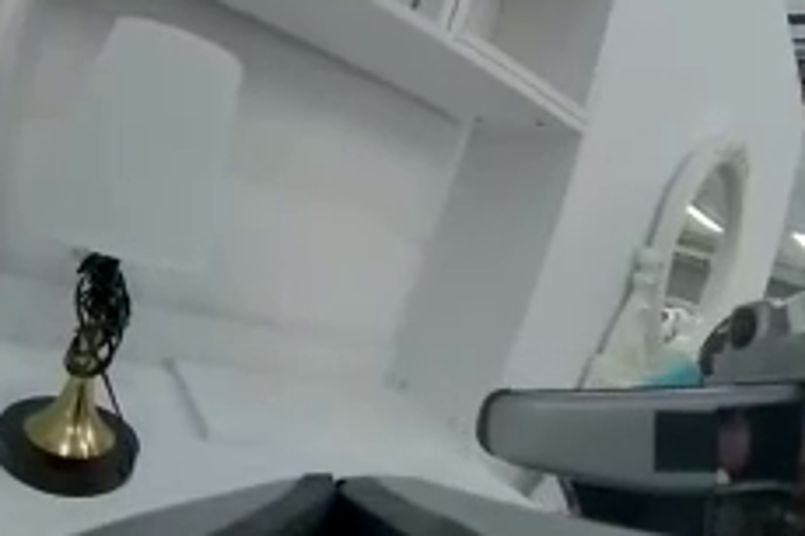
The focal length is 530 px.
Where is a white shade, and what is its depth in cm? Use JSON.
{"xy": [134, 180], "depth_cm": 36.8}
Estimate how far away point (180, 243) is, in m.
0.40
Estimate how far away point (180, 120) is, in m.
0.38
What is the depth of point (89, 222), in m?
0.36
